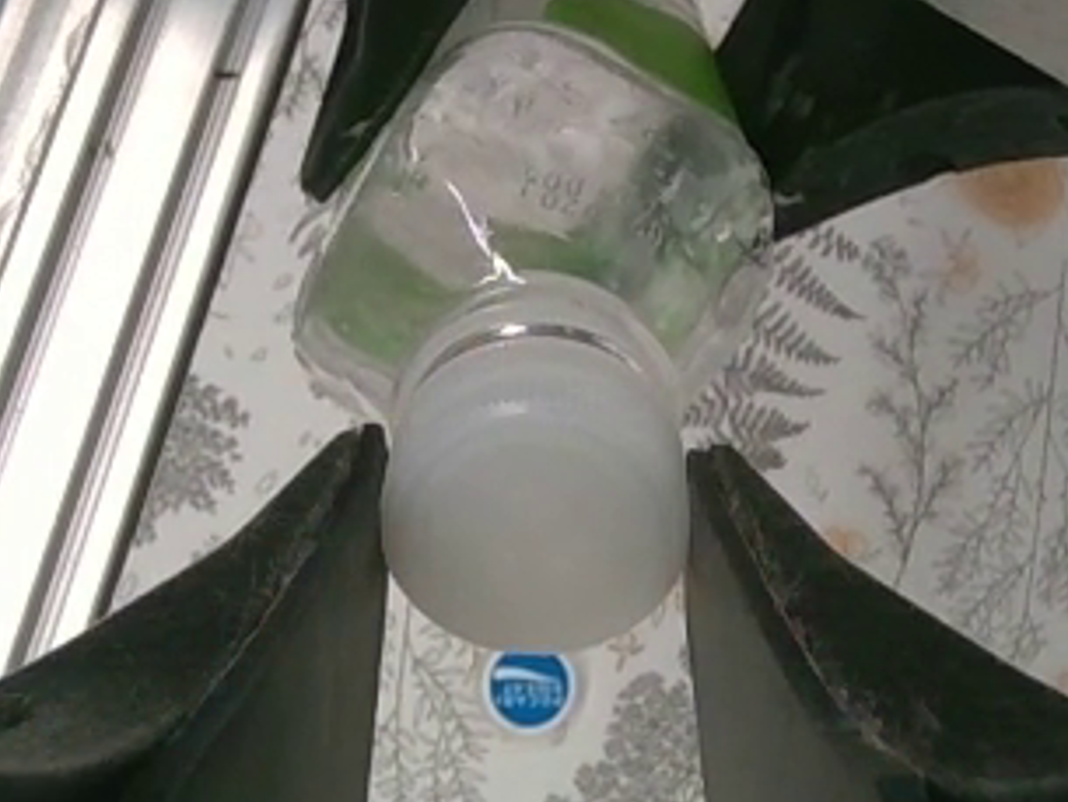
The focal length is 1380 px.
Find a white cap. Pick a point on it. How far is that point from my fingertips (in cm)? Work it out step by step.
Where the fingertips would meet: at (536, 473), depth ≈ 14.9 cm
White cap: at (534, 492), depth ≈ 14.2 cm
Forward = object depth - fingertip depth = 14.2 - 14.9 = -0.7 cm
Right of the fingertips ≈ 0.0 cm
Down from the fingertips ≈ 0.1 cm
Total distance = √(forward² + right² + down²) = √((-0.7)² + 0.0² + 0.1²) = 0.7 cm
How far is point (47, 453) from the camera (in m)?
0.417
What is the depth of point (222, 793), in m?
0.073
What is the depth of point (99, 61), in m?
0.447
